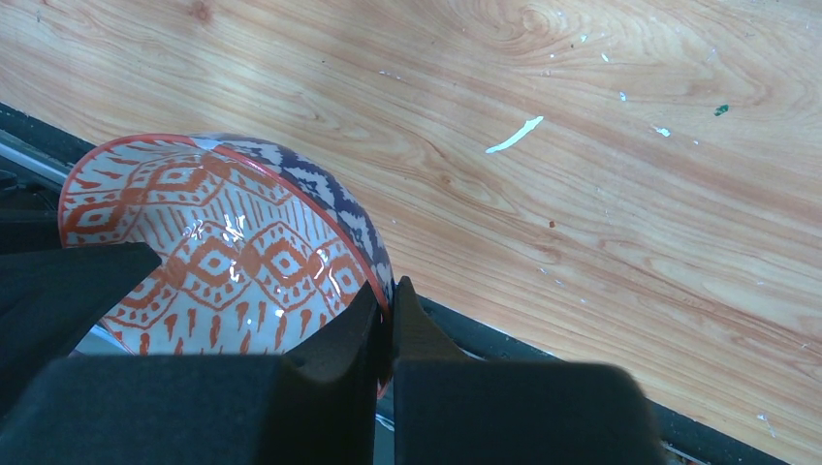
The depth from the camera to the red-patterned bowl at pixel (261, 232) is 15.7 centimetres.
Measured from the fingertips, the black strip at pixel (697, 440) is 21.9 centimetres away.
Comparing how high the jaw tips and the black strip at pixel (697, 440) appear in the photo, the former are higher.
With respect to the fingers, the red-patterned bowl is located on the left.
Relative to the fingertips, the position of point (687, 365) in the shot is lower.
